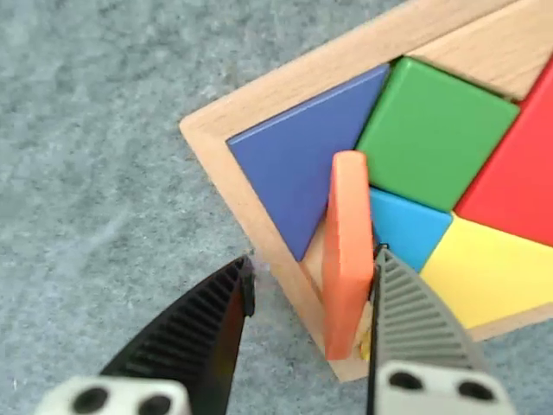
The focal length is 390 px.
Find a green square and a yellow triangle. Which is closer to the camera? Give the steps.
Green square: pixel (435, 127), depth ≈ 10.7 cm
Yellow triangle: pixel (492, 274), depth ≈ 13.2 cm
Comparison: 10.7 < 13.2
Closer to the camera: green square
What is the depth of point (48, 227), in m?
0.134
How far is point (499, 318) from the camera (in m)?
0.141
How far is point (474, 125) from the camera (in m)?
0.107
